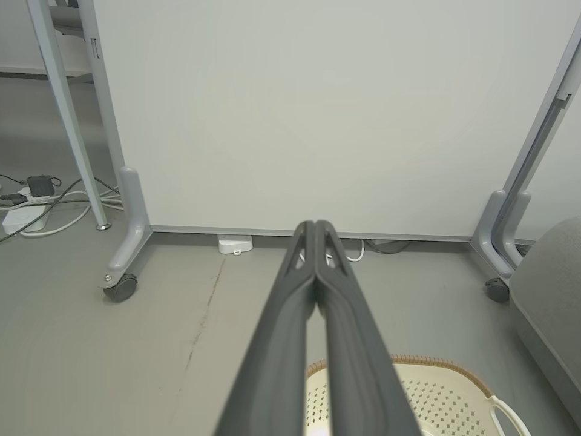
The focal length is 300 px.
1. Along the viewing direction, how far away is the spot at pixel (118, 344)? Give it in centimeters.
approximately 62.4 cm
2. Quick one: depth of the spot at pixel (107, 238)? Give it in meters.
approximately 0.895 m
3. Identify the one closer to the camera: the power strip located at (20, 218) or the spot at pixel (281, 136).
the spot at pixel (281, 136)
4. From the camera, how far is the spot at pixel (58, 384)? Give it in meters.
approximately 0.557 m
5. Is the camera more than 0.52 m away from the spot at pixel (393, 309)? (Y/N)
Y
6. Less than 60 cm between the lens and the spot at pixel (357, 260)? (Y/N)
N
